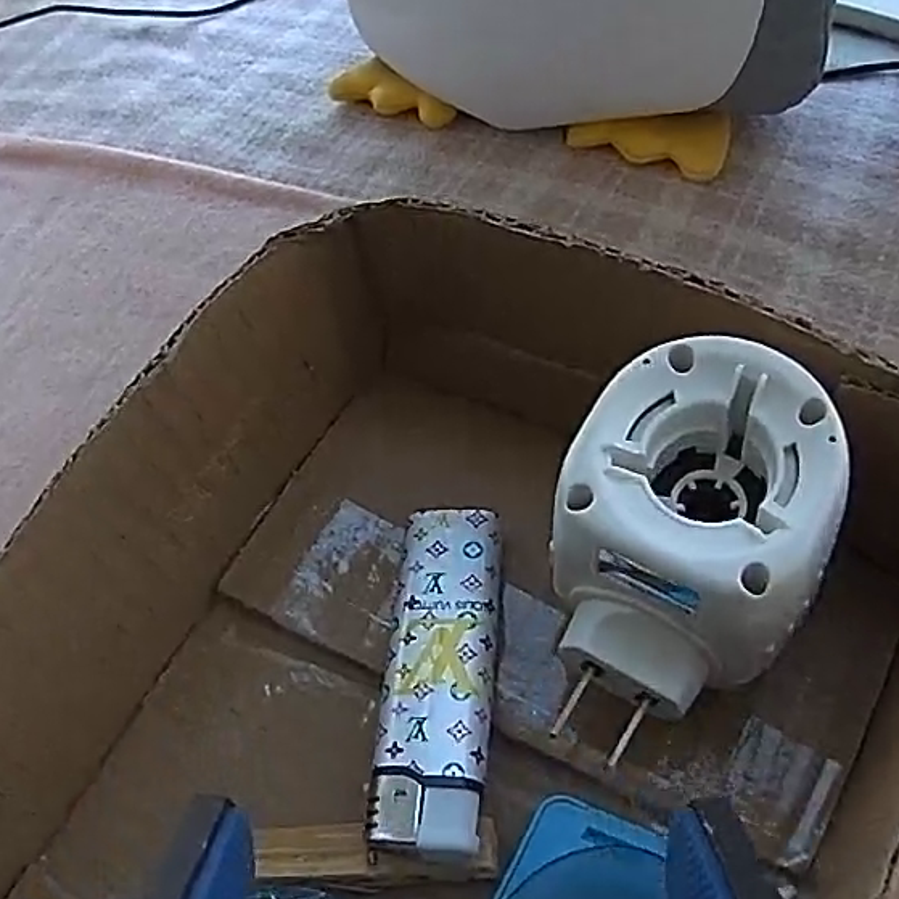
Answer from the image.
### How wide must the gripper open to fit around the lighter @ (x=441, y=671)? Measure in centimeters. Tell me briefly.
The span of the lighter @ (x=441, y=671) from edge to edge is 2.3 cm.

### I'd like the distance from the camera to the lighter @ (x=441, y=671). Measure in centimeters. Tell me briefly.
The lighter @ (x=441, y=671) appears at a camera distance of 20.4 cm.

